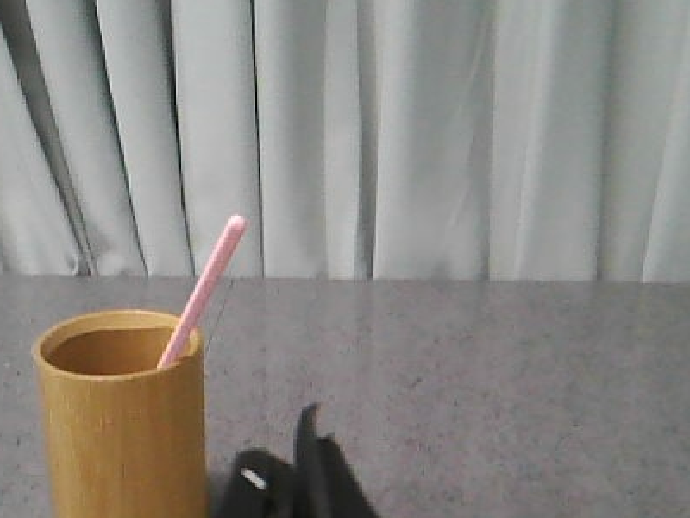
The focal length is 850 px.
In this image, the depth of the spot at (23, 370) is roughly 66 cm.
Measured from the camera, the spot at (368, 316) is 76 cm away.
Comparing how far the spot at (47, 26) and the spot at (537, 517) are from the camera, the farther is the spot at (47, 26).
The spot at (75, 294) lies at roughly 80 cm from the camera.
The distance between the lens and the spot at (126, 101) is 79 cm.
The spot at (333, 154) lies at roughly 83 cm from the camera.
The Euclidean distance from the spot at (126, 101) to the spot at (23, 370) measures 28 cm.
